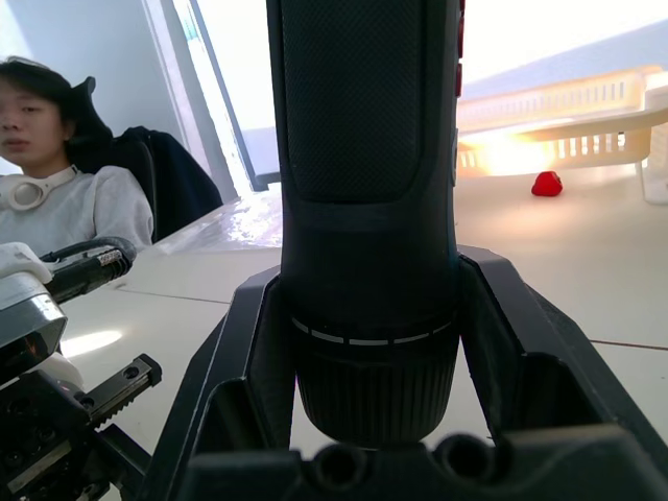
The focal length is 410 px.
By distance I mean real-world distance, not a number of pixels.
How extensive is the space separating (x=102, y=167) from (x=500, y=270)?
1099 millimetres

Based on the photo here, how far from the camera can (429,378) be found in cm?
8.4

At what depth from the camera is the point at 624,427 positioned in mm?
59

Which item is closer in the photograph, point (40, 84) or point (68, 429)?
point (68, 429)

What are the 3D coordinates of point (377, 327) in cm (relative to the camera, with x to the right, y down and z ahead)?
(0.8, 1.5, 7.8)

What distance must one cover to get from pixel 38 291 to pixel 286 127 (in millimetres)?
87

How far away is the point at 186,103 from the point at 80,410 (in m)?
1.17

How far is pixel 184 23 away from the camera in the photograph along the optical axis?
114.5cm

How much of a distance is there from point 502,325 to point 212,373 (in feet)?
0.15

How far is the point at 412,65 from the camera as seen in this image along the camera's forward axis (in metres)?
0.06

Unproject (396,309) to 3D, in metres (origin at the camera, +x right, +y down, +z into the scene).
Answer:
(0.011, 0.011, 0.077)

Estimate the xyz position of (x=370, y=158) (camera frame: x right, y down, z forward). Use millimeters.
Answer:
(5, -16, 69)

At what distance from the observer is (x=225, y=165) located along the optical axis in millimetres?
1285

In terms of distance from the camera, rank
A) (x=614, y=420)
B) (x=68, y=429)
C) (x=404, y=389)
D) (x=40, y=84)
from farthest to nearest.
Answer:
(x=40, y=84)
(x=68, y=429)
(x=404, y=389)
(x=614, y=420)

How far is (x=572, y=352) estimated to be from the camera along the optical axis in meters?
0.06

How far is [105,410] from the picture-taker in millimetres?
152

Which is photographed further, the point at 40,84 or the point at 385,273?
the point at 40,84

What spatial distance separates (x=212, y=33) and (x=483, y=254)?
127.9 centimetres

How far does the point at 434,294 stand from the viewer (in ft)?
0.26

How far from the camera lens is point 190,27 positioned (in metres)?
1.14

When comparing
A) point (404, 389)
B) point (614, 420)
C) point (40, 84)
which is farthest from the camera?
point (40, 84)

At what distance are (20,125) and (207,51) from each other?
512mm

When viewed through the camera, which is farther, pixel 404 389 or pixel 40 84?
pixel 40 84
